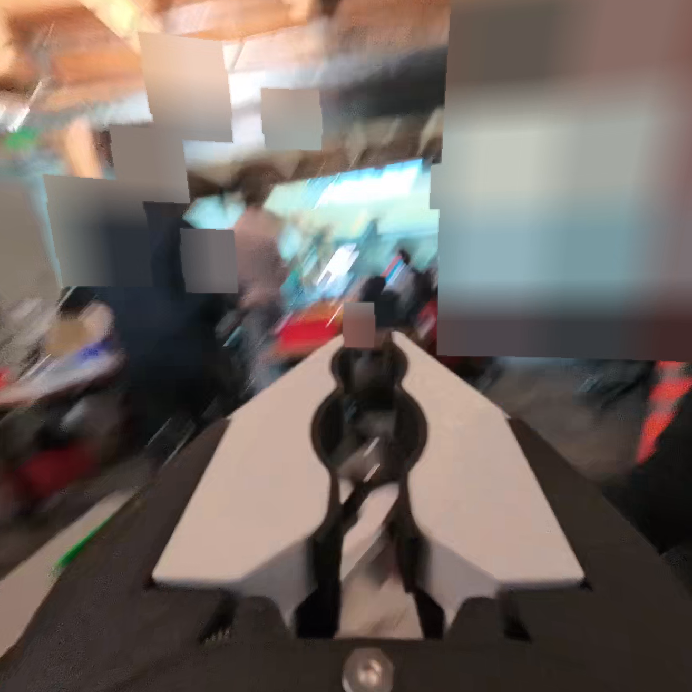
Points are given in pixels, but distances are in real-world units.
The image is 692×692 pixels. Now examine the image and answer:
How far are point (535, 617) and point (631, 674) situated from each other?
0.039ft

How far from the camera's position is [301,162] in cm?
449.9

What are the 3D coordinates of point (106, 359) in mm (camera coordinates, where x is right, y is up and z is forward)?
(-1496, -98, 2797)

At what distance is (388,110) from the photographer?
13.222ft

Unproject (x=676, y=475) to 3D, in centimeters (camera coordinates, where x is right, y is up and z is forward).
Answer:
(30.1, -11.8, 35.7)

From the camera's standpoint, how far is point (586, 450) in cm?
204.8

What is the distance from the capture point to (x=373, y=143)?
4.317m

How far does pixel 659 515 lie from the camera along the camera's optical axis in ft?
1.192

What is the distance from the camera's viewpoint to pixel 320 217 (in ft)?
14.927

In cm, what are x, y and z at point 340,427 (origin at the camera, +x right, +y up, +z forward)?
(-0.1, -2.2, 11.3)

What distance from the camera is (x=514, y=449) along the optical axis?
0.083 meters

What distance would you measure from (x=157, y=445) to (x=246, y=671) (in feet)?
6.507

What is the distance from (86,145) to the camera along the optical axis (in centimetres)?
427.2

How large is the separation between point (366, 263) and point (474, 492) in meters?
4.143

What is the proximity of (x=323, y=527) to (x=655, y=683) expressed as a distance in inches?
1.91

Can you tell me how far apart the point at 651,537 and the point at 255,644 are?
1.514ft

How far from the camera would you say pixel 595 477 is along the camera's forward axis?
1.682 meters
